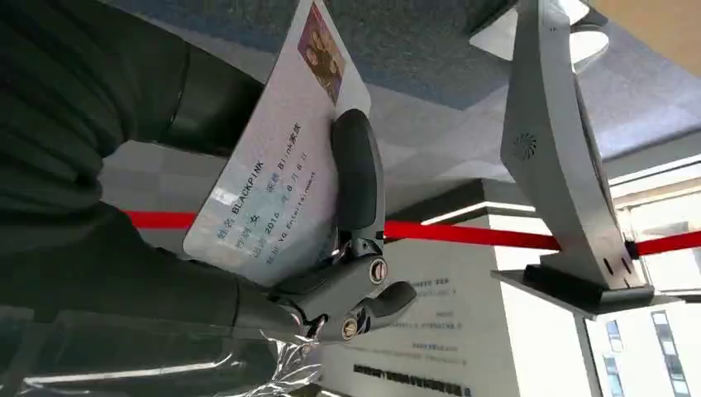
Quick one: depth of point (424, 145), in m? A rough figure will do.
Roughly 2.3 m.
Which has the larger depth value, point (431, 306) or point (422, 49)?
Point (431, 306).
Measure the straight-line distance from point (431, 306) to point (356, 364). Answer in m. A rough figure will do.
Roughly 1.5 m.
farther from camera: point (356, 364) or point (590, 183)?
Point (356, 364).
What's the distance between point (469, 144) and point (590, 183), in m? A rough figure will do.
Roughly 1.2 m.
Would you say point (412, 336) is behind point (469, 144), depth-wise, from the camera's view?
Yes.
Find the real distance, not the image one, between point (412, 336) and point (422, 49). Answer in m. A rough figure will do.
Roughly 2.9 m.
